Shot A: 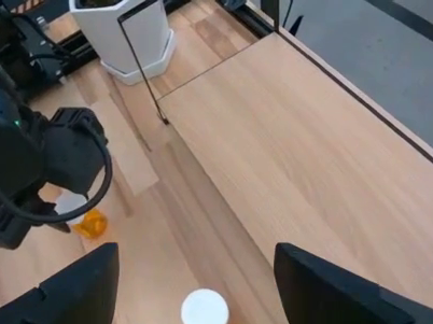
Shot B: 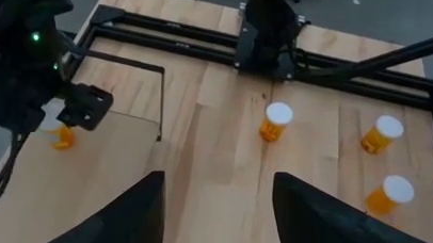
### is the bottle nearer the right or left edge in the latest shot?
left

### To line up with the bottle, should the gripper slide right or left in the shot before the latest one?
left

